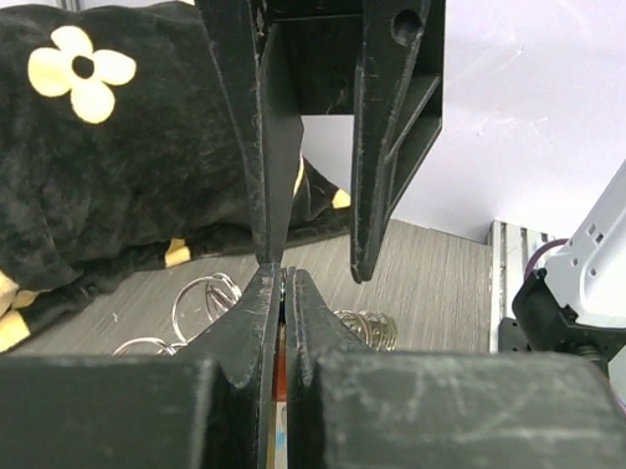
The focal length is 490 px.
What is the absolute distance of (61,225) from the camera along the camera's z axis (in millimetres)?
454

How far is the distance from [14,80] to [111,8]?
15.2cm

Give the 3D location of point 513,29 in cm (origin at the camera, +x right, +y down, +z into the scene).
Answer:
(24.9, -25.6, 60.8)

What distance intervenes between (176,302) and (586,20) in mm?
585

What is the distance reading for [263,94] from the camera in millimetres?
155

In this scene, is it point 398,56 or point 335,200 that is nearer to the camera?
point 398,56

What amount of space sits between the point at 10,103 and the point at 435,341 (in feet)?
1.623

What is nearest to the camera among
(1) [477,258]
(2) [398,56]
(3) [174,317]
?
(2) [398,56]

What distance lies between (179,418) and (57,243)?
1.602 feet

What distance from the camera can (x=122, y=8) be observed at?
520 mm

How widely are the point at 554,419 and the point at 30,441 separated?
3.4 centimetres

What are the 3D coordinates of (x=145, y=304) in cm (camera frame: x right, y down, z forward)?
(-19.0, 8.0, 54.5)

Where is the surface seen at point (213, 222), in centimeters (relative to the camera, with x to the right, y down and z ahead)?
(-12.6, -1.5, 60.7)

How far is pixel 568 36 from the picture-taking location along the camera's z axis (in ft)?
1.957

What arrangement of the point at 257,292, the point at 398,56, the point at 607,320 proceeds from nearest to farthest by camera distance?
the point at 257,292
the point at 398,56
the point at 607,320

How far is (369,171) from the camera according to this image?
152mm

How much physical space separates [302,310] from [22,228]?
413 millimetres

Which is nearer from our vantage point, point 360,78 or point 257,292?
point 257,292

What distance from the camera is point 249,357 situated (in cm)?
7.9

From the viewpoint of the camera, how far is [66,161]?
1.455 ft

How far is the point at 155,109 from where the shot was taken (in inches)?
19.54

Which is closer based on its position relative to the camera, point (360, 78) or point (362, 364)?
point (362, 364)

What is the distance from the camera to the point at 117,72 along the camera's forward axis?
0.481m
